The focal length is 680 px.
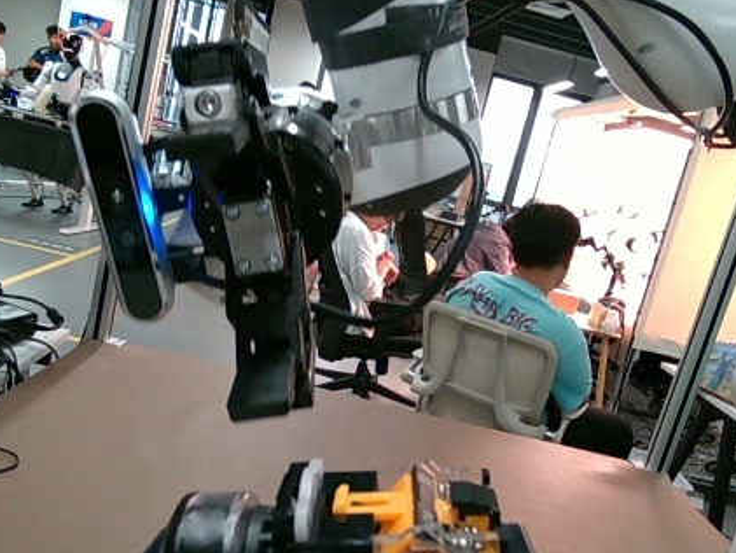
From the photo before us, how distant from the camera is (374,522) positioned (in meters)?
0.133

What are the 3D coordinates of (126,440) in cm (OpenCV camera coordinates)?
(-36.2, 24.6, 101.8)

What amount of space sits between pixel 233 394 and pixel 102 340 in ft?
3.888

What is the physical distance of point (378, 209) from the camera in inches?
16.97

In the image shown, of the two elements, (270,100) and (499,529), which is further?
(270,100)

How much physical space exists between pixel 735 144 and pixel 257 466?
780 millimetres

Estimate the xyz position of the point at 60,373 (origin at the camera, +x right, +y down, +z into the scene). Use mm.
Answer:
(-539, 171, 1193)

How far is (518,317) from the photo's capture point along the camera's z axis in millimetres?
2203

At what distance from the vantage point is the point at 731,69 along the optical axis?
47.3cm

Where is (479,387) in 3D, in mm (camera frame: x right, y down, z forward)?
(353, 351, 2122)

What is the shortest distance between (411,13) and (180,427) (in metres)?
0.873

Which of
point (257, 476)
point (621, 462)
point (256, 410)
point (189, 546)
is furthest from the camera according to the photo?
point (621, 462)

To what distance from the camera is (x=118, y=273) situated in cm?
32.6

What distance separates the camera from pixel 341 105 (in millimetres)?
418

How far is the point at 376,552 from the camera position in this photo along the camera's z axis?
0.125 metres

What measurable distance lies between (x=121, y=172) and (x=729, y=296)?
1360 mm

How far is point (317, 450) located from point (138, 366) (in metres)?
0.418

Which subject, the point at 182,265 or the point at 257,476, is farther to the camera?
the point at 257,476

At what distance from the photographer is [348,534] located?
12.8cm

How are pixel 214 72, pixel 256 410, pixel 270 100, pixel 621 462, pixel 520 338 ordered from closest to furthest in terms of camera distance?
pixel 214 72
pixel 256 410
pixel 270 100
pixel 621 462
pixel 520 338

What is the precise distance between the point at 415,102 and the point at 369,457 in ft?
2.806

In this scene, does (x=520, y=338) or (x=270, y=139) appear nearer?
(x=270, y=139)

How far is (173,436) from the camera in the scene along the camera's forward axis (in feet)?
3.481
